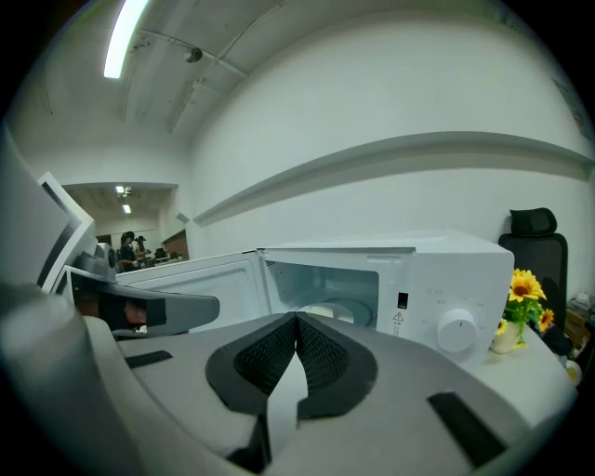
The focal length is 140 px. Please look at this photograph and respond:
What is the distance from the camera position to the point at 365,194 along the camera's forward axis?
2.700 ft

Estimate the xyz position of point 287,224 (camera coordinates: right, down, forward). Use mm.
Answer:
(-86, -137, 1180)

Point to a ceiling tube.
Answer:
[126, 36]

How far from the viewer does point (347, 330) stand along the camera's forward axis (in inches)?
3.07

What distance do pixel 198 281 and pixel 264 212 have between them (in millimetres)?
1102

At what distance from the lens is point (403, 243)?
0.140m

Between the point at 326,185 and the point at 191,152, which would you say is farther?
the point at 191,152

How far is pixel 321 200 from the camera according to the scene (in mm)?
990

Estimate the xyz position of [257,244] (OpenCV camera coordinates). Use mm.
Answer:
(-410, 35, 1411)

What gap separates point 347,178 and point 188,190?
255.8cm

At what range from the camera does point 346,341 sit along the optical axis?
65 millimetres

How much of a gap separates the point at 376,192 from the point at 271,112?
1082mm

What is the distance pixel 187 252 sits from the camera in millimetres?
2473

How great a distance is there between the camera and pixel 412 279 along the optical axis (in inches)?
5.02

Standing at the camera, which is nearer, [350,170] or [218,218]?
[350,170]

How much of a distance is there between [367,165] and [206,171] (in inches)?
76.78

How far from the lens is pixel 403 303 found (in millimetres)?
143

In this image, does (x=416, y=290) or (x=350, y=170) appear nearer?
(x=416, y=290)
